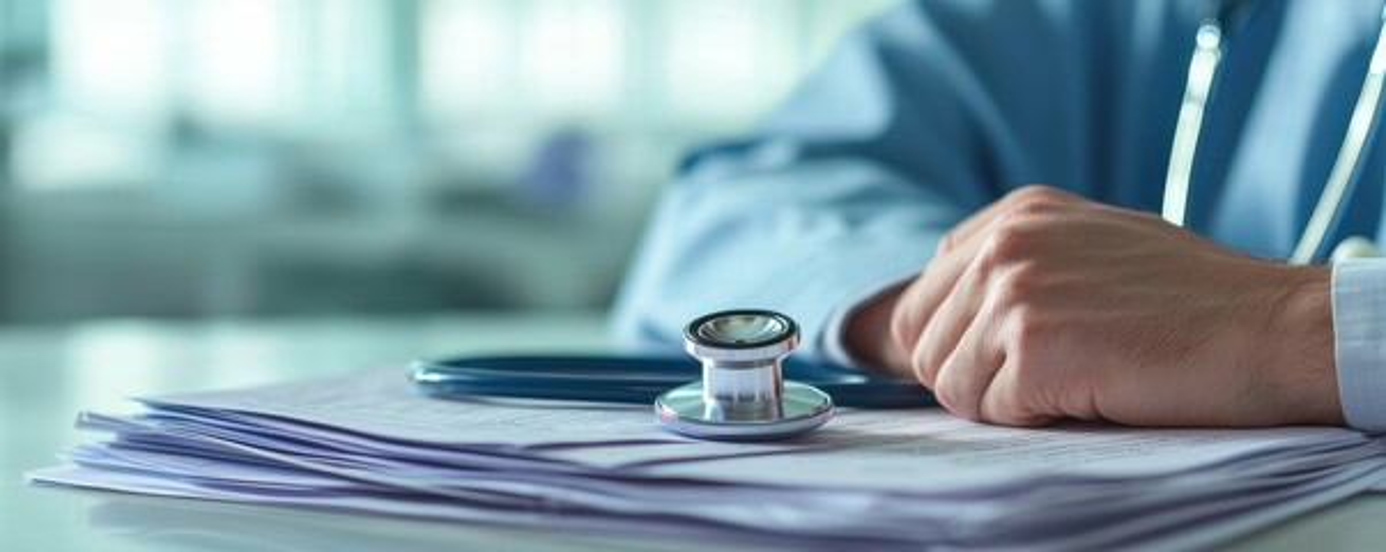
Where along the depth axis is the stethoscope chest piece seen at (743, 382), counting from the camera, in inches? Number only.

28.9

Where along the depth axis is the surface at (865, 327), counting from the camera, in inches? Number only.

36.6

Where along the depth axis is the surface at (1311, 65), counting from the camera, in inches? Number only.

43.2

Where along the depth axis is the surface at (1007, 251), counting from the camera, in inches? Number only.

31.4

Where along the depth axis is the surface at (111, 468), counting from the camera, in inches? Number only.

30.7

